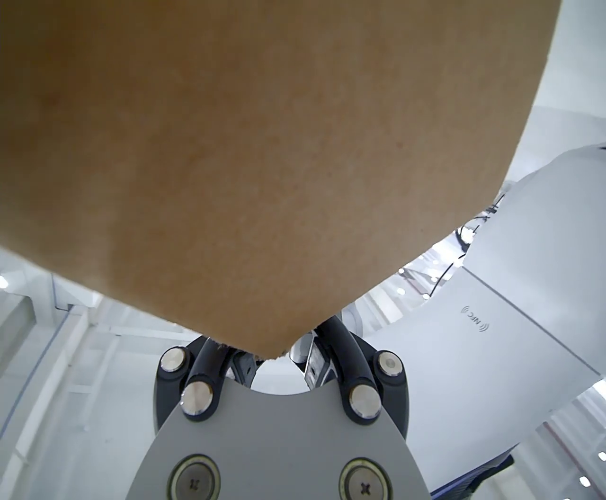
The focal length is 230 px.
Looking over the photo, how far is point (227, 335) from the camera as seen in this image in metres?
0.068

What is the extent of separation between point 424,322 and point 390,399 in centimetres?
35.7

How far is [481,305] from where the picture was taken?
27.9 centimetres

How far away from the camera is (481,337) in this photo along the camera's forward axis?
273 mm

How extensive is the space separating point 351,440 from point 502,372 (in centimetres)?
33.2

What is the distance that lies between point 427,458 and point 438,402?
72mm

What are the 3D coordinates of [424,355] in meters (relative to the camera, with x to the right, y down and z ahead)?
(0.208, 0.164, 0.335)

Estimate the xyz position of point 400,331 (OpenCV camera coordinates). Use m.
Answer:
(0.195, 0.145, 0.387)

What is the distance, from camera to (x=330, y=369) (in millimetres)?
73

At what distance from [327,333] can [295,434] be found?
3.2 cm

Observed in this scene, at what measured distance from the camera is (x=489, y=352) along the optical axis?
0.263 m

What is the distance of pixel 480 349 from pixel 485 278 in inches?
3.60

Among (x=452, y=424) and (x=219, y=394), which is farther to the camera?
(x=452, y=424)

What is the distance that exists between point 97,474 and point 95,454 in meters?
0.193

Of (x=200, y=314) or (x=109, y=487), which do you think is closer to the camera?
(x=200, y=314)

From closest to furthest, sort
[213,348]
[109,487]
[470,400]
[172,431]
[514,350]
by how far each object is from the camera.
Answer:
1. [172,431]
2. [213,348]
3. [514,350]
4. [470,400]
5. [109,487]

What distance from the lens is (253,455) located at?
1.99 inches

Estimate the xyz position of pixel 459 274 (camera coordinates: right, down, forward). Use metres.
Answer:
(0.263, 0.042, 0.334)

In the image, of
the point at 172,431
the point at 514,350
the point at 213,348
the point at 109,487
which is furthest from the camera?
the point at 109,487

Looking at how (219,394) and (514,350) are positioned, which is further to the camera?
(514,350)

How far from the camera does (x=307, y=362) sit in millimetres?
92

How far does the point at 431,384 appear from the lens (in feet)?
1.031

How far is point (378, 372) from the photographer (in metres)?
0.070
